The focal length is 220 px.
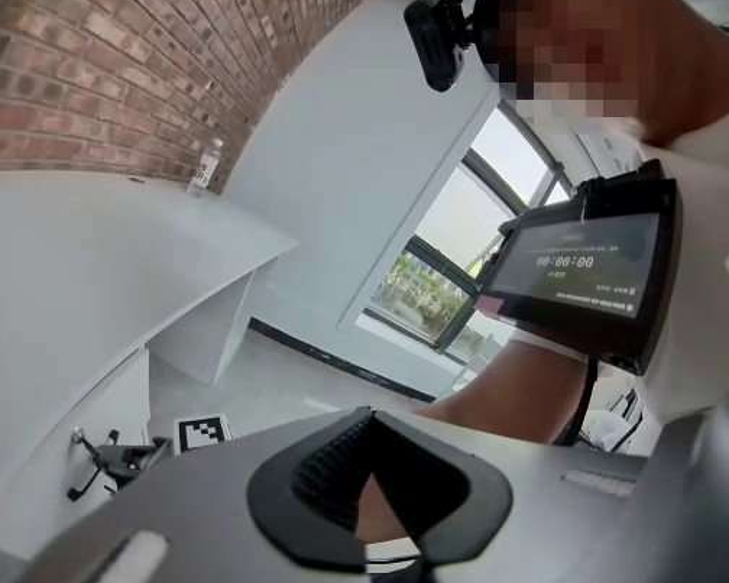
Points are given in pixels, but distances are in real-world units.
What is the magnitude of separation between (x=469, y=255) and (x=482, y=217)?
0.36m

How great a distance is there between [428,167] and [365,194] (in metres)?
0.45

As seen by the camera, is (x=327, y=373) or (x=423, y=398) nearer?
(x=327, y=373)

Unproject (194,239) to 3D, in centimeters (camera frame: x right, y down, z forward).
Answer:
(-37.5, -11.9, 41.1)

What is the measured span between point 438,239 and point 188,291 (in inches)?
71.91

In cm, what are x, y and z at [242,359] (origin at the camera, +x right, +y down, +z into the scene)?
(-71.9, 39.2, 115.1)

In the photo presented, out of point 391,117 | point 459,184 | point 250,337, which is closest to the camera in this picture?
point 391,117

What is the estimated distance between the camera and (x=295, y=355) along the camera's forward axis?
148.3 cm

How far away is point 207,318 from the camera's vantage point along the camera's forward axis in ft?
2.53

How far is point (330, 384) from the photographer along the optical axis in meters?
1.42

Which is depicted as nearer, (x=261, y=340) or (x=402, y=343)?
(x=261, y=340)

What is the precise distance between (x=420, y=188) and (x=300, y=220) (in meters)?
0.77

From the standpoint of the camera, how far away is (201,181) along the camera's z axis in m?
0.66

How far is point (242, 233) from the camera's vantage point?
0.64 meters

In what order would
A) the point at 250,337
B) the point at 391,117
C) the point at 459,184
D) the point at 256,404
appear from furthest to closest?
the point at 459,184
the point at 250,337
the point at 391,117
the point at 256,404

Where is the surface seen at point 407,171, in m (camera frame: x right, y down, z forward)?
(0.261, -0.749, 1.257)

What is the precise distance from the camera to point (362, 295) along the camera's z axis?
1.47 meters

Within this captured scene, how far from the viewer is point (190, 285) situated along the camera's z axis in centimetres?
27.8

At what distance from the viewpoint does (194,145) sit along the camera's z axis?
0.71 meters

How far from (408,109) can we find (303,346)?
1737 millimetres

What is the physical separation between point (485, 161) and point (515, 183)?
457 millimetres

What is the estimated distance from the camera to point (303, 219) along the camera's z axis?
1280 millimetres

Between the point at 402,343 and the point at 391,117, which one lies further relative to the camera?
the point at 402,343
